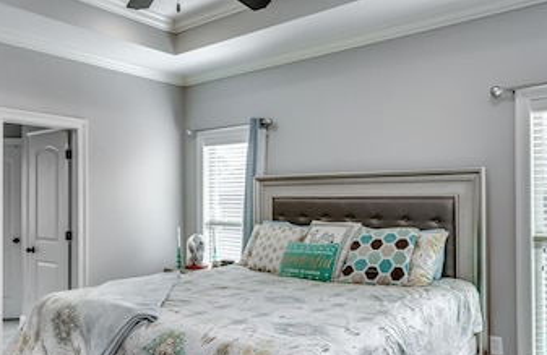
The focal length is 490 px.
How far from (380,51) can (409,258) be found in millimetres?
1636

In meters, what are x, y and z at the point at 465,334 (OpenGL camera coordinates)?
(1.10, -0.91, -2.73)

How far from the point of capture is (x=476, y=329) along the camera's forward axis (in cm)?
292

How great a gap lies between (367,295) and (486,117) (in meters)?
1.49

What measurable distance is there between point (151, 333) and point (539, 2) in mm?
2924

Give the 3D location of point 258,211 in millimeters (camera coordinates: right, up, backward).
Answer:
(-127, -311, -4315)

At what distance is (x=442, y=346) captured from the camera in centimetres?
238

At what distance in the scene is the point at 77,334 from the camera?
222 centimetres

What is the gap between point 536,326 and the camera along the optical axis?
2.95m

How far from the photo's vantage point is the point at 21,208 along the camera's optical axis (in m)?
5.00

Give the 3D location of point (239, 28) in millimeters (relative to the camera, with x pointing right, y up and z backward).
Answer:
(-261, 1145, -3854)

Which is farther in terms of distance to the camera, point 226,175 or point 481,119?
point 226,175

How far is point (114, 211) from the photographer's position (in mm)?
4480

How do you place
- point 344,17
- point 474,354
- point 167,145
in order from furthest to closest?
point 167,145
point 344,17
point 474,354

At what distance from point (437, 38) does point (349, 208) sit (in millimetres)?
1343

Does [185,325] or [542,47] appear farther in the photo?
[542,47]

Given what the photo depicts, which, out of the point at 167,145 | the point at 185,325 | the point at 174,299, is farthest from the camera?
the point at 167,145

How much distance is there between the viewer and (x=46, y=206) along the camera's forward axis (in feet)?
15.2

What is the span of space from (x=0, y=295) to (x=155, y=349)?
2.42m

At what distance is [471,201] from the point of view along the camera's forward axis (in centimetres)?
315

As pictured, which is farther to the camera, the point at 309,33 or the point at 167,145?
the point at 167,145

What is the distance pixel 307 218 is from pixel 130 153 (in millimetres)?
1862

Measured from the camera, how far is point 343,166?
3872 mm
